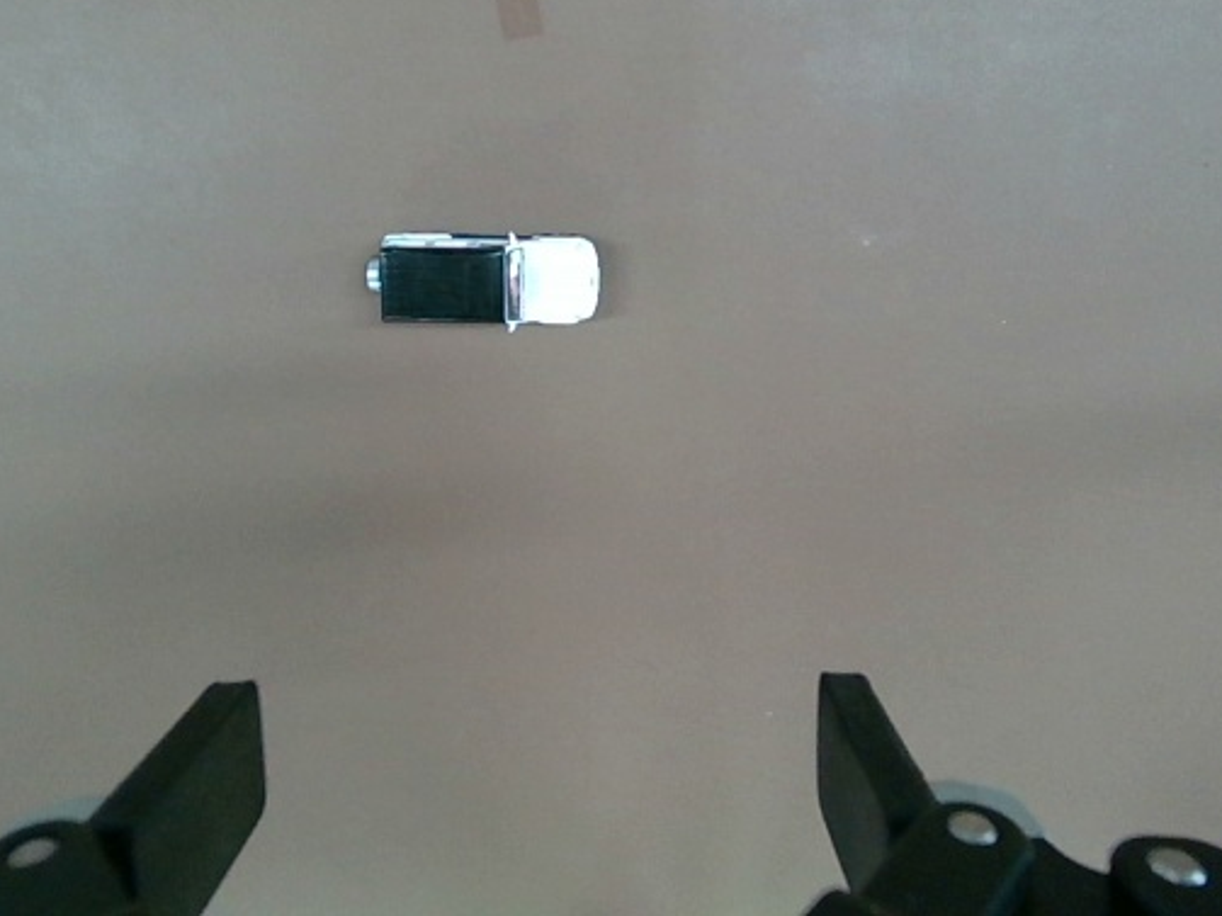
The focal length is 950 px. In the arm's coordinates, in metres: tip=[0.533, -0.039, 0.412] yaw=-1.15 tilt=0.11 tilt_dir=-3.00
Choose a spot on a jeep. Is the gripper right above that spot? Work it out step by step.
Jeep: at (491, 278)
Going straight down, the gripper lands at: (609, 310)
Gap right in the image ≈ -0.065 m
Gap up in the image ≈ 0.027 m
Image right, in the arm's axes = (cos(yaw), sin(yaw)) = (cos(-1.15), sin(-1.15)) = (0.408, -0.913)
Image up, in the arm's axes = (-sin(yaw), cos(yaw)) = (0.913, 0.408)
Move = gap right * image right + gap up * image up = -0.065 * (0.408, -0.913) + 0.027 * (0.913, 0.408) = (-0.002, 0.070) m
Goal = tip + move = (0.533, -0.039) + (-0.002, 0.070) = (0.531, 0.031) m
Distance to move = sqrt((-0.002)^2 + 0.070^2) = 0.070 m
Lined up (within 0.02 m)? 0.070 >= 0.02, so no
